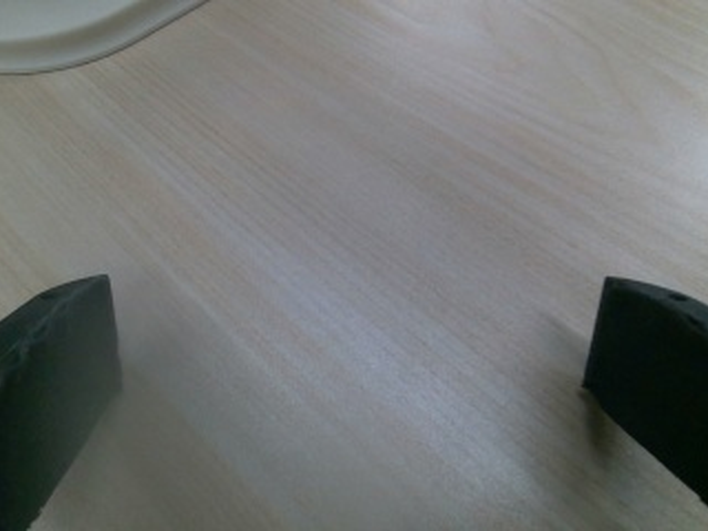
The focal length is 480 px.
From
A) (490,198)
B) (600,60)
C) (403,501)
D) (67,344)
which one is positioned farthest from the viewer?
(600,60)

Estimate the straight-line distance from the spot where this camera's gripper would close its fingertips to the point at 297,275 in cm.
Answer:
1.2

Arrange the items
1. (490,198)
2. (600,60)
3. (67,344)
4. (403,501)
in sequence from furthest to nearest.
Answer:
1. (600,60)
2. (490,198)
3. (403,501)
4. (67,344)

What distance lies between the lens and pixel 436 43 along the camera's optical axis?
0.149 m

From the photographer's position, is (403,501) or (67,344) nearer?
(67,344)

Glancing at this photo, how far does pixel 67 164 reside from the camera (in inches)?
4.57

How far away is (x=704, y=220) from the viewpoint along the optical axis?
0.412ft

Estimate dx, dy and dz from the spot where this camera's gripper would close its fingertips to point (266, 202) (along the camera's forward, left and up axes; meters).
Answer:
(0.005, 0.020, 0.022)

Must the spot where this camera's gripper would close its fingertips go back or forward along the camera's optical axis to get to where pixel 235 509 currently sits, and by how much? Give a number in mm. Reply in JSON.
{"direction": "back", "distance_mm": 27}

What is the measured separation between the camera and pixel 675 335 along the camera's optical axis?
74 millimetres

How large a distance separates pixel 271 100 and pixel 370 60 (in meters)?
0.033

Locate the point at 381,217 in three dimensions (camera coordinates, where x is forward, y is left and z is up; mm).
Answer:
(119, -6, 12)

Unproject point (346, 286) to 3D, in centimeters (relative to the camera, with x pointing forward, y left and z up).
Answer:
(10.9, 0.2, -0.5)

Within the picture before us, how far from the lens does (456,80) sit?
0.142 m

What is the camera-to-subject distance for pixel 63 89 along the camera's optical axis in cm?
12.7

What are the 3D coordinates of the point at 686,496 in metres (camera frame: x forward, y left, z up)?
(0.087, -0.056, -0.039)

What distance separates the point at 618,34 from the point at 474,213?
0.084 meters

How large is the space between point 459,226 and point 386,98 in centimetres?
4.5

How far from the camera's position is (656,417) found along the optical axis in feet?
0.255

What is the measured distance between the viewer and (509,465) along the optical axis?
9.5cm

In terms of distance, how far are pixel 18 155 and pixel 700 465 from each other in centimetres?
15.2

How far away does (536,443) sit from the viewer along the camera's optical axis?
98 mm

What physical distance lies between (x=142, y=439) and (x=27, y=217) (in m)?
0.061

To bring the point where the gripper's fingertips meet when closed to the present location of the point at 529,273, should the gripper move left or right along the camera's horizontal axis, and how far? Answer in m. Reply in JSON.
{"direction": "right", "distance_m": 0.042}

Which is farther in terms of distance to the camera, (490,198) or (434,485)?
(490,198)

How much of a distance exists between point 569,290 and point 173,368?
89 millimetres
